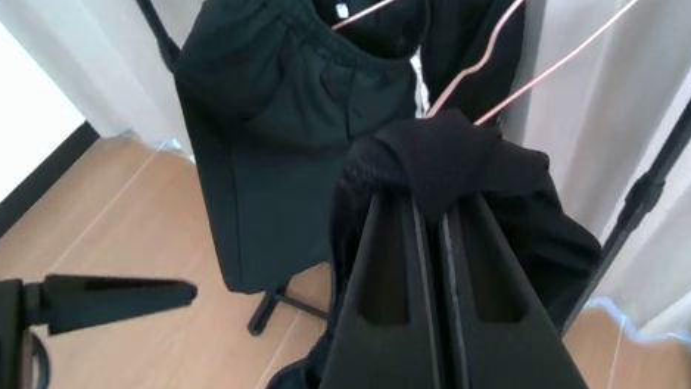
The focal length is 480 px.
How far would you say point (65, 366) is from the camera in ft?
4.685

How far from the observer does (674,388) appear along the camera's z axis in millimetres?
1105

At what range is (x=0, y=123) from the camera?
1.706m

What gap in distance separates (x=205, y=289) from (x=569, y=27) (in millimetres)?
1259

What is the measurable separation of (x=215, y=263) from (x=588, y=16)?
1284mm

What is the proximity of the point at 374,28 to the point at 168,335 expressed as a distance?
118.3 cm

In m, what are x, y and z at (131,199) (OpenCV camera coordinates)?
(-0.756, 0.018, 1.767)

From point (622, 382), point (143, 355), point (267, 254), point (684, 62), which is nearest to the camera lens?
point (684, 62)

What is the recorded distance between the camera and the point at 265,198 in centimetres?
65.7

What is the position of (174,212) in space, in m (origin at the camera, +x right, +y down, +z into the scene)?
(-0.585, 0.063, 1.702)

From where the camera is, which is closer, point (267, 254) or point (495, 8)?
point (495, 8)

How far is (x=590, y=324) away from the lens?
4.036ft

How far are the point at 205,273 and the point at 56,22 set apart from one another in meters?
0.844

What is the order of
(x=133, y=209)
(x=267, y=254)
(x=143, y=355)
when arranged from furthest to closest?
(x=133, y=209) → (x=143, y=355) → (x=267, y=254)

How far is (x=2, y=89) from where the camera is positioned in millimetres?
1670

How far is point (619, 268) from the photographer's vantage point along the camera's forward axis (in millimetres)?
1092

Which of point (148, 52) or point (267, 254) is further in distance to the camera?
point (148, 52)

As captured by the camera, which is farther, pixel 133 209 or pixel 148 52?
pixel 133 209

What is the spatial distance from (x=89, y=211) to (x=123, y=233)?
187 mm

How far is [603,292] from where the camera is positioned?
1210 mm

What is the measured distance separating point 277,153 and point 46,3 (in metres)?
1.148

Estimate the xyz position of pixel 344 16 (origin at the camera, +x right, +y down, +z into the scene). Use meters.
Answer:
(-0.001, -0.218, 0.586)

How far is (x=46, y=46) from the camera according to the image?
1.573 meters
